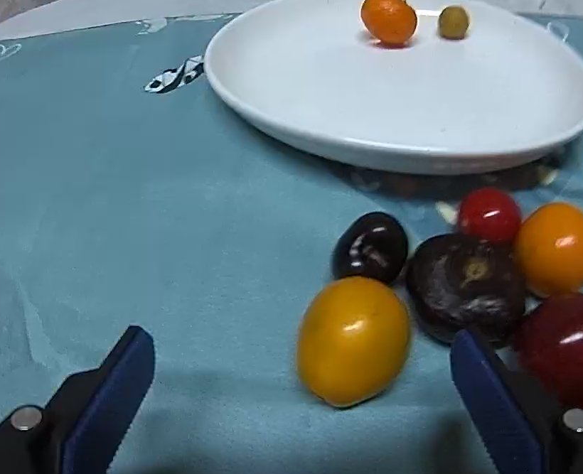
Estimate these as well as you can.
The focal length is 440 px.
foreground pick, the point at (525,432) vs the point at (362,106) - The point at (525,432)
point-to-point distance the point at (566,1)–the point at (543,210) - 39.1 cm
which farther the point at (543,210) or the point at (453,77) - The point at (453,77)
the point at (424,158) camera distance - 17.5 cm
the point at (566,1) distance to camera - 36.7 cm
